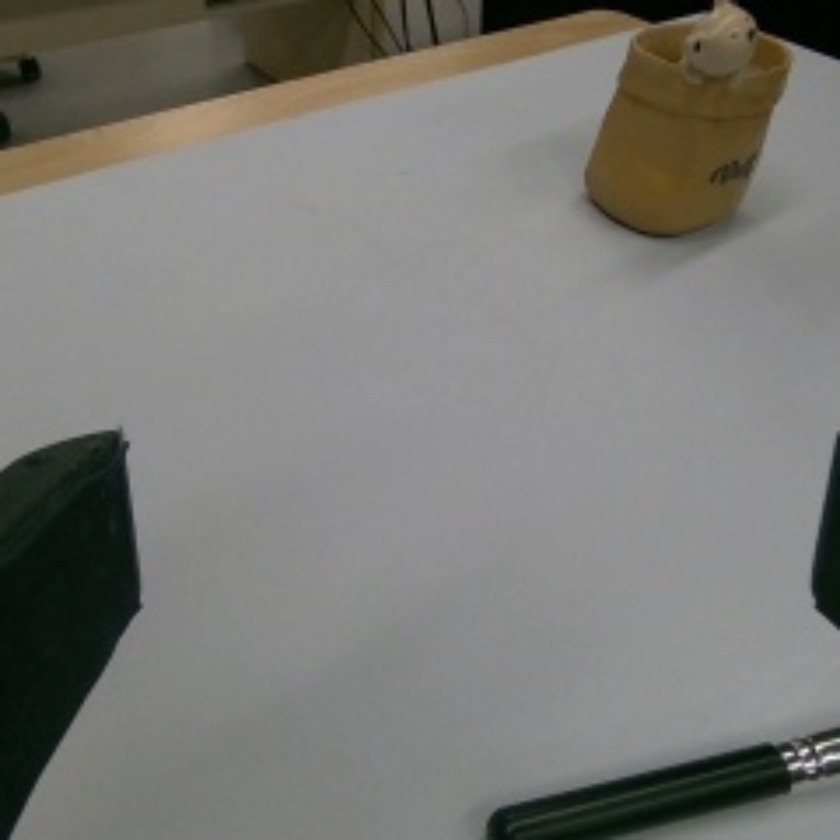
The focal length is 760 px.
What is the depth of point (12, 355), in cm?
29.3
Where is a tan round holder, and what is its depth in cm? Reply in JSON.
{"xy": [680, 134], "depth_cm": 33.9}
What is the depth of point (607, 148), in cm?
36.8
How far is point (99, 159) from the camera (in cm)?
44.4
